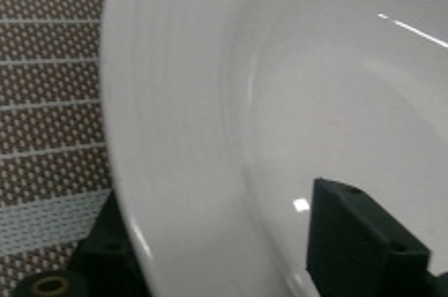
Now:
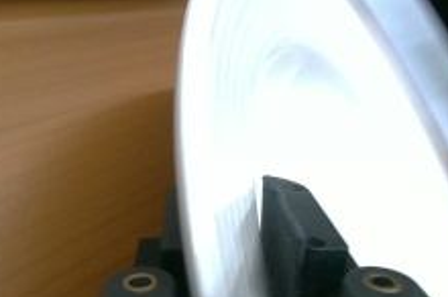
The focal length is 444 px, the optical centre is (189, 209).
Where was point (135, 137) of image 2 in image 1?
out of view
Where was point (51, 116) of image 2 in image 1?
out of view
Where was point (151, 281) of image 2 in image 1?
on the gripper
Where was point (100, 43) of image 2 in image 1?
out of view
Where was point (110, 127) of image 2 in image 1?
out of view
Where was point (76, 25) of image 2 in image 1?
out of view
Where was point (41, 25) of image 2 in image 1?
out of view
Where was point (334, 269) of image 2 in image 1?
on the gripper
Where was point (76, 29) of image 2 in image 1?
out of view
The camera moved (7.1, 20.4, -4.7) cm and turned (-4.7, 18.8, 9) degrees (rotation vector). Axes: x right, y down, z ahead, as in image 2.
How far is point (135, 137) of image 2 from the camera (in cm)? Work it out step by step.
In image 1: out of view, so can't triangulate
Depth by eye: about 14.2 cm
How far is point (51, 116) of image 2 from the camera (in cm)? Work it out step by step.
In image 1: out of view, so can't triangulate
Depth by eye: about 12.5 cm
